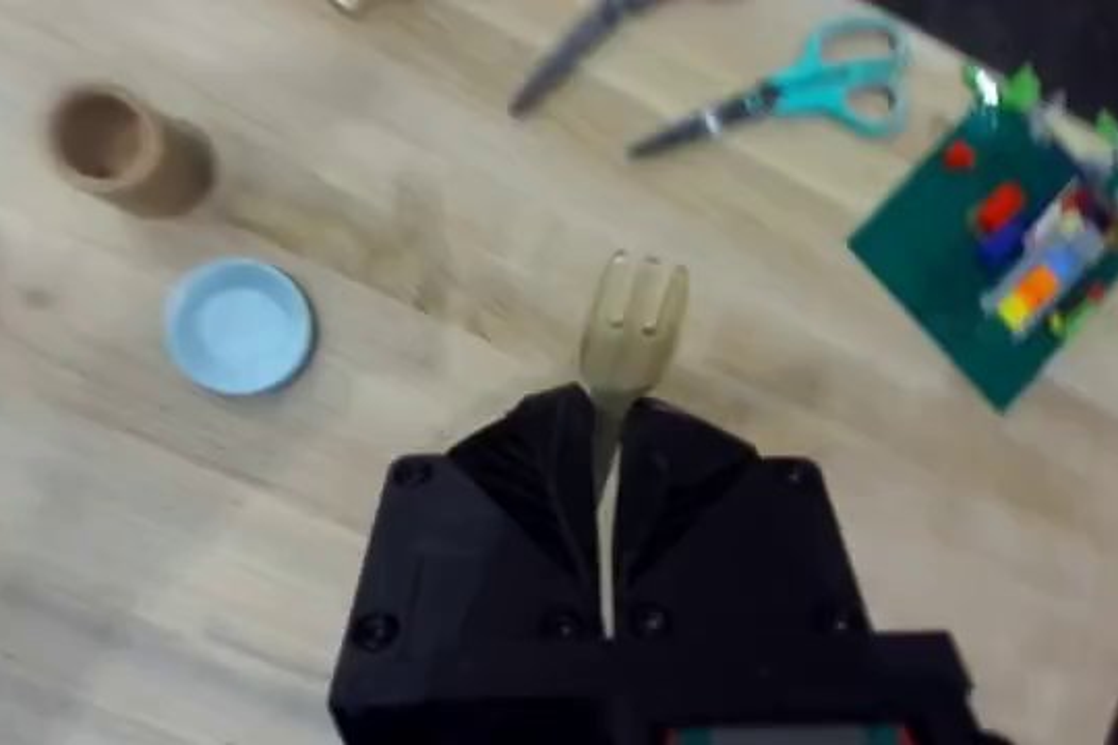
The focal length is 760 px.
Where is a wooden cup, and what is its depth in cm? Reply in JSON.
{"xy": [131, 156], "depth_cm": 42.9}
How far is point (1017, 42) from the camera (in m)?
1.465
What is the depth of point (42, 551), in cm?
43.4
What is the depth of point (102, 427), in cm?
44.0
